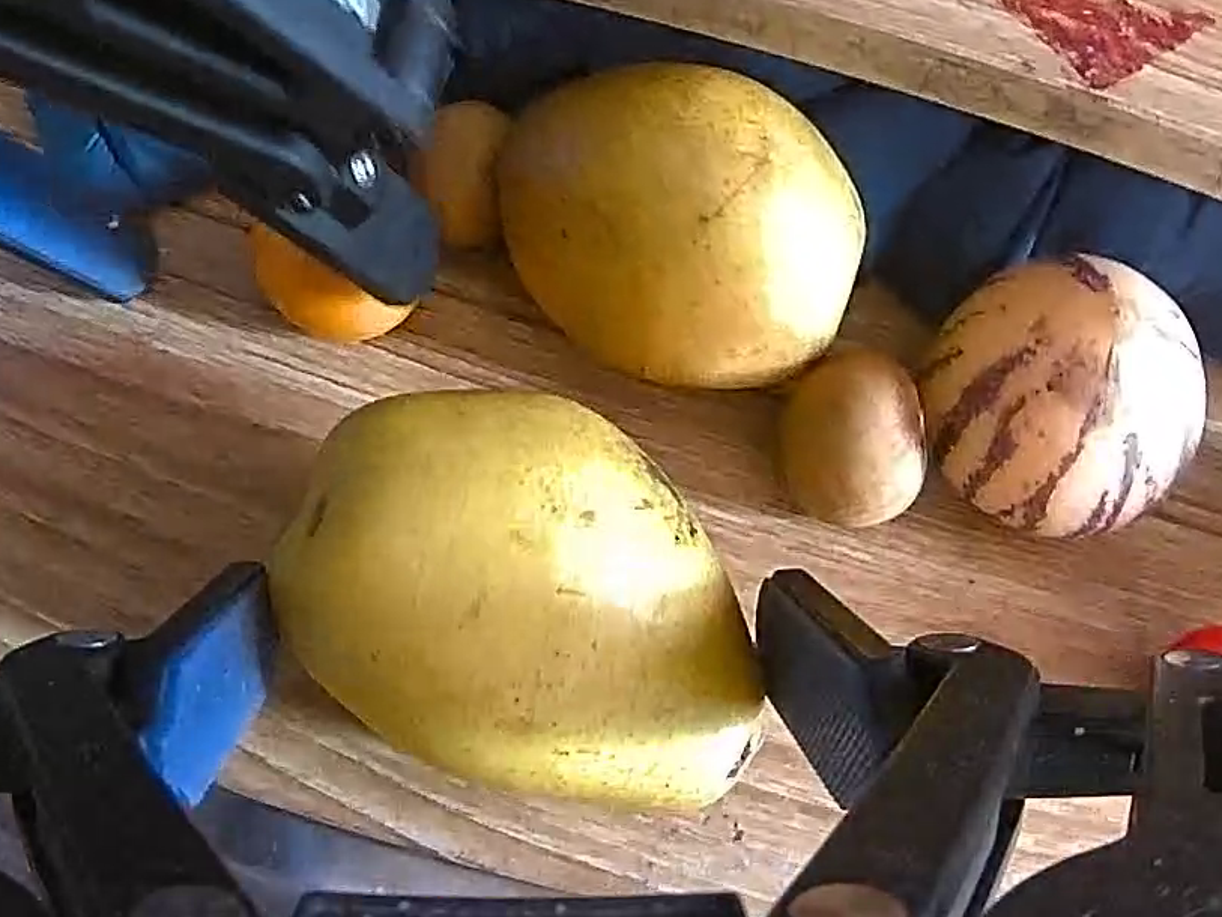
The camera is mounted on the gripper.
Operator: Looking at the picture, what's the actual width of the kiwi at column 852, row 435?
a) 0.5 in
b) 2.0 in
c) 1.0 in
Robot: c
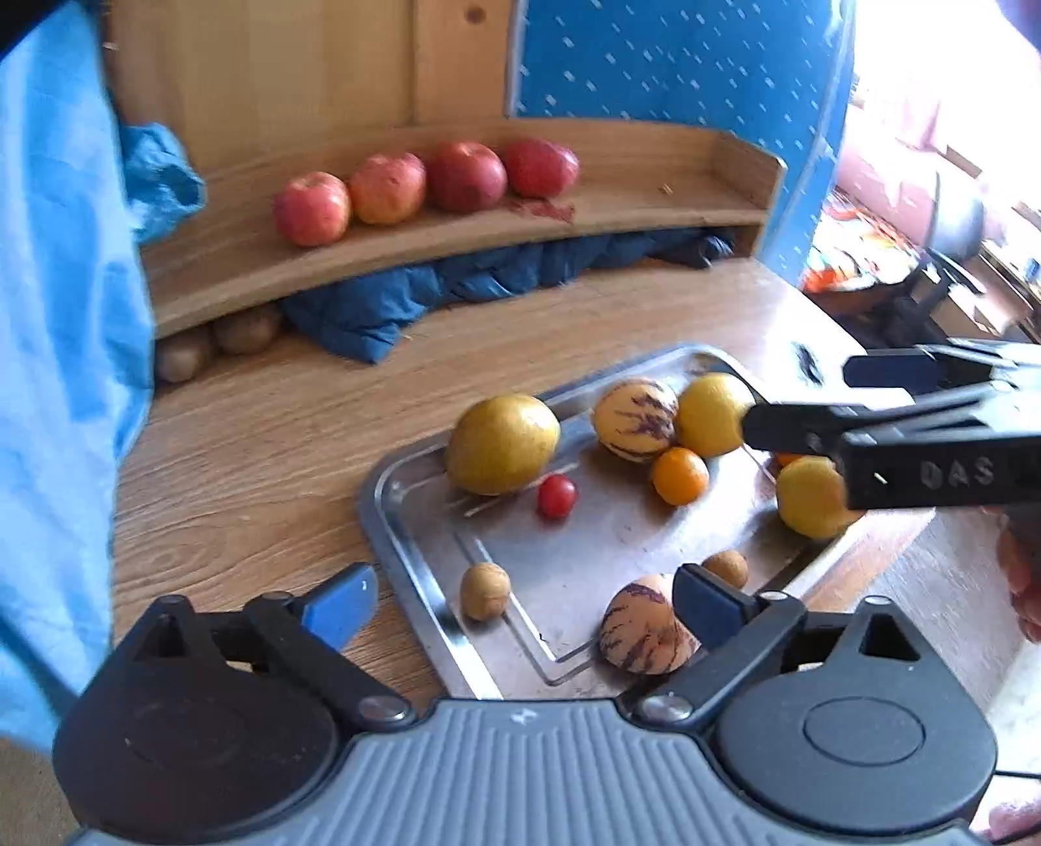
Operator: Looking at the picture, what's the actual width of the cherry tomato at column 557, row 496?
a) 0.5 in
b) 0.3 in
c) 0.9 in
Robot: c
